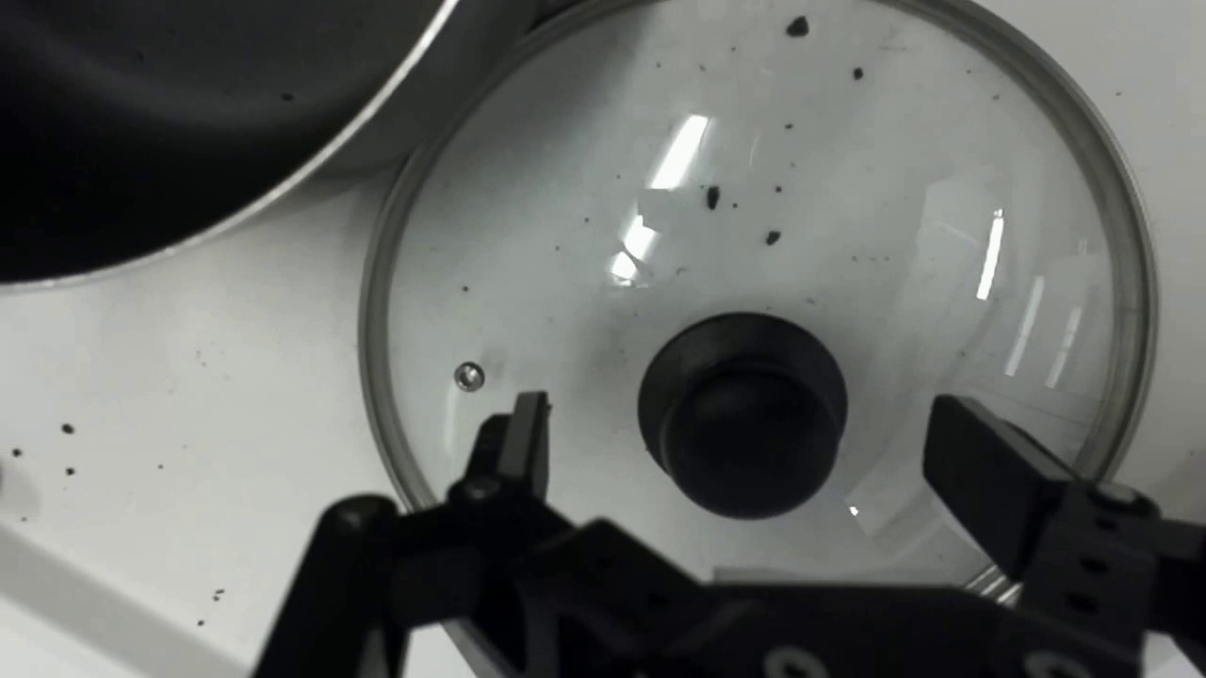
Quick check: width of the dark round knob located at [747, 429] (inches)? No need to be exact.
2 in
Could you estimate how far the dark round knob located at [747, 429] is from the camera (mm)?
Approximately 194 mm.
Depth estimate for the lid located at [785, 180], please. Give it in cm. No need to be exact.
I'd estimate 21 cm.
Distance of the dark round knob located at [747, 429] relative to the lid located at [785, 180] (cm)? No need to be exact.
Looks like 8 cm.
